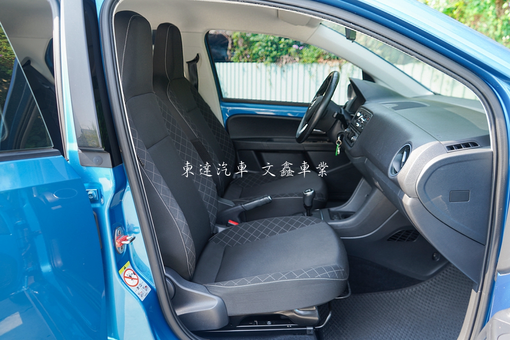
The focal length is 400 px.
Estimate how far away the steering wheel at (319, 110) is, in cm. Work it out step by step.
Edge pixels: (337, 71), (298, 142)
True size ≈ 38.1 cm
Size in pixels = √((337 - 298)² + (142 - 71)²) = 81 px
Distance from the camera = focal length × true size / size in pixels = 400 × 38.1 / 81 = 188.1 cm
